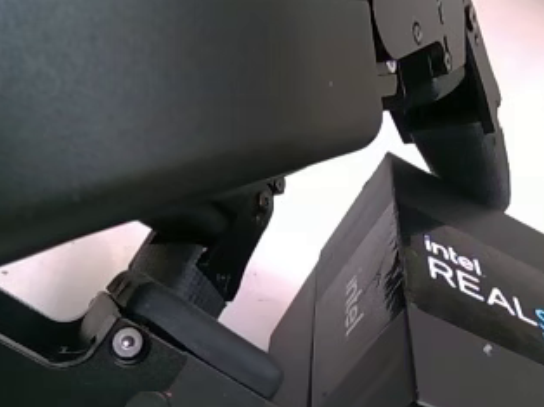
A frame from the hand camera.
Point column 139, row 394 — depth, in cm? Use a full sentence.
The range from the camera to point column 139, row 394 is 8.1 cm.
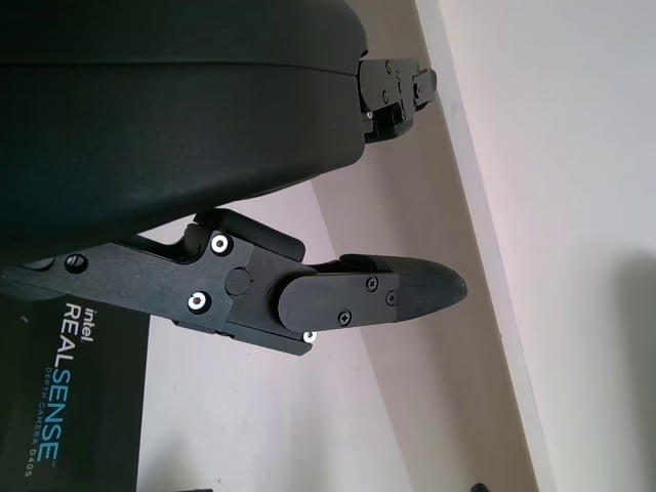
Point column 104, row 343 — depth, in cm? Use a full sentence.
The range from the camera to point column 104, row 343 is 19.2 cm.
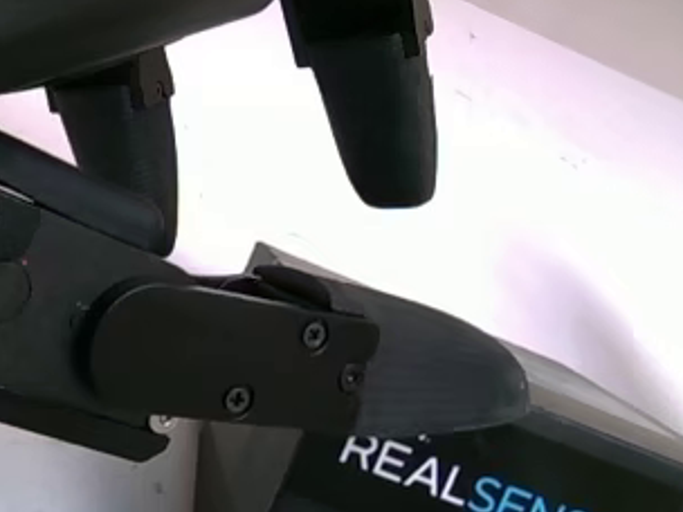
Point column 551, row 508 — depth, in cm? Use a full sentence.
The range from the camera to point column 551, row 508 is 17.0 cm.
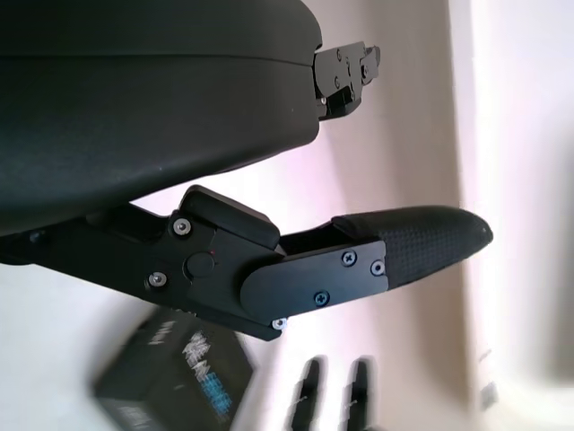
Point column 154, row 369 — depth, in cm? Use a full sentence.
The range from the camera to point column 154, row 369 is 20.9 cm.
